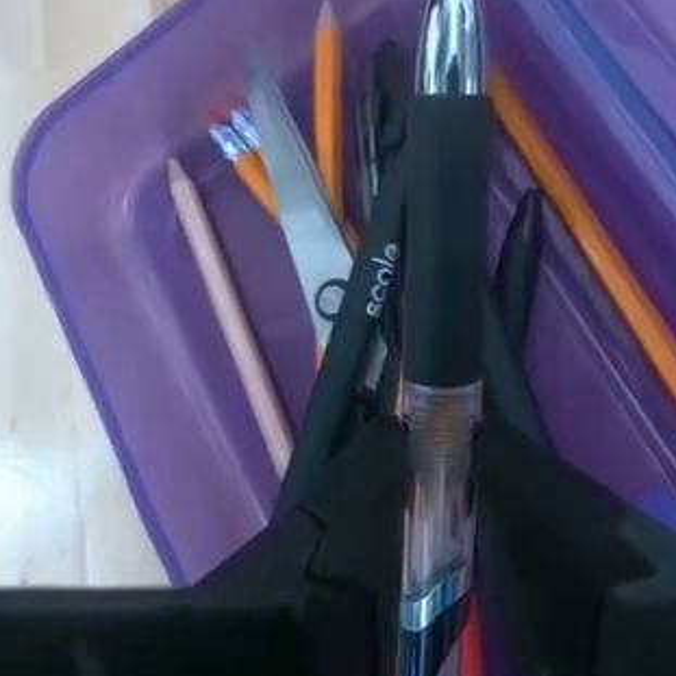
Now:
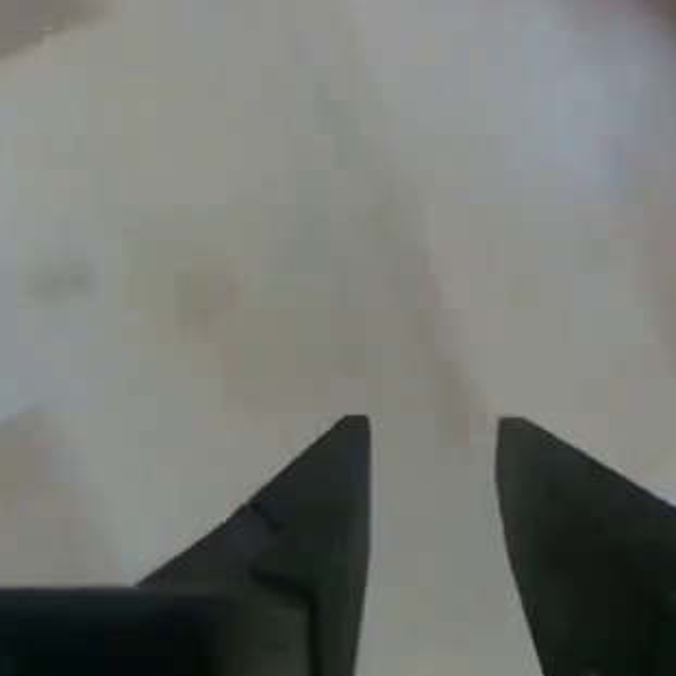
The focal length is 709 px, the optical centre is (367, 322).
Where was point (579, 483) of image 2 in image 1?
on the gripper
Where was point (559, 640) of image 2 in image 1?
on the gripper
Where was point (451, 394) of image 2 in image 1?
out of view
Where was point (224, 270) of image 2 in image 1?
out of view
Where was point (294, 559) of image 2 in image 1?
on the gripper
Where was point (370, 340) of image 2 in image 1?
out of view
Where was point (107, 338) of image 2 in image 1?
out of view
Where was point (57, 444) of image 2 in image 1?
out of view
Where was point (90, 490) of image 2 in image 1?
out of view
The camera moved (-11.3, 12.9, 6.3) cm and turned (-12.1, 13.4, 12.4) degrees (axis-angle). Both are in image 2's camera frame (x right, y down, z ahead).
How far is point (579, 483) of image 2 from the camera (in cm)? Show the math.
In image 1: it moves with the camera, so can't triangulate
Estimated depth: about 8.0 cm
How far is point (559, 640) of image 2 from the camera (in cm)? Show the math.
In image 1: it moves with the camera, so can't triangulate
Estimated depth: about 8.0 cm
